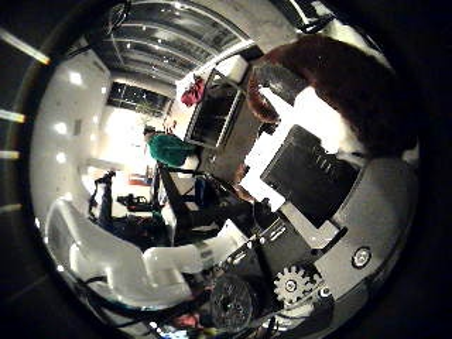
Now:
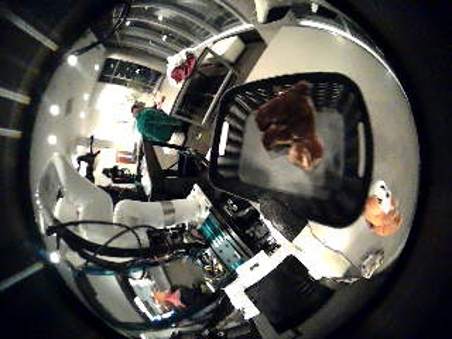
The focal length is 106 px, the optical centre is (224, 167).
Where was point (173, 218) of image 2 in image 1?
[211, 260]
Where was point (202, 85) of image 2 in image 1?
[211, 107]
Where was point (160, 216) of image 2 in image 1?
[196, 261]
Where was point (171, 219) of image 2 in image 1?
[210, 262]
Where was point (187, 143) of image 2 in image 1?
[201, 166]
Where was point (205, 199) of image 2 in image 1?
[241, 235]
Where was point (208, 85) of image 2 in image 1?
[219, 107]
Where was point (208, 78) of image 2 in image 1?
[216, 100]
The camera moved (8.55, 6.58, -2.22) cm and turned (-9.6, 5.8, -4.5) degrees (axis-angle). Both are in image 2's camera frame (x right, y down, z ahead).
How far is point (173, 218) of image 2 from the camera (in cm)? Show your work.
Match in image 1: (211, 260)
Lens distortion: too large to triangulate
Depth ≈ 33.1 cm
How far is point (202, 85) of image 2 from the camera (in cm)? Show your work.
Match in image 1: (211, 107)
Lens distortion: too large to triangulate
Depth ≈ 178.9 cm
